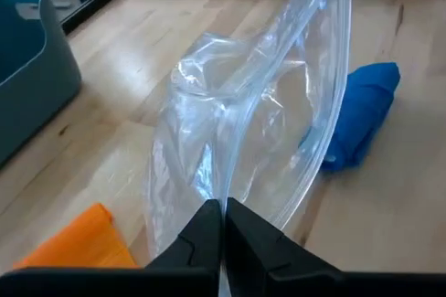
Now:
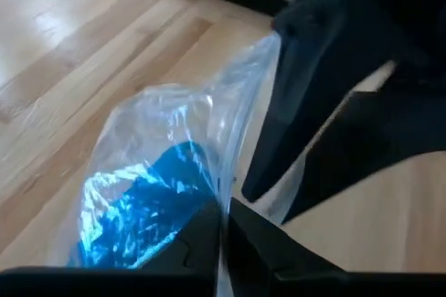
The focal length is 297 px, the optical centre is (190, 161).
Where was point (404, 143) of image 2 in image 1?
moved
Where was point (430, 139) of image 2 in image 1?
moved
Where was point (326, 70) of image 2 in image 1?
moved
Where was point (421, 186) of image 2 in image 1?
out of view
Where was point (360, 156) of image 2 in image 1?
moved
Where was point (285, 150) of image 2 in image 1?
moved
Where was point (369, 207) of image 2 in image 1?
out of view
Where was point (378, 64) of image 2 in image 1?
moved
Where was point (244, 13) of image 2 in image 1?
out of view
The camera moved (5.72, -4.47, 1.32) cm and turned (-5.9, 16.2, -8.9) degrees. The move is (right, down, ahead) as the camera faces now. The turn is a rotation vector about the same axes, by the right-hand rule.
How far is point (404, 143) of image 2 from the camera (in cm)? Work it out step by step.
In image 1: it moved, so can't triangulate
Depth: about 10.5 cm
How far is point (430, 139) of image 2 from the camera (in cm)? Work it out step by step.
In image 1: it moved, so can't triangulate
Depth: about 10.1 cm
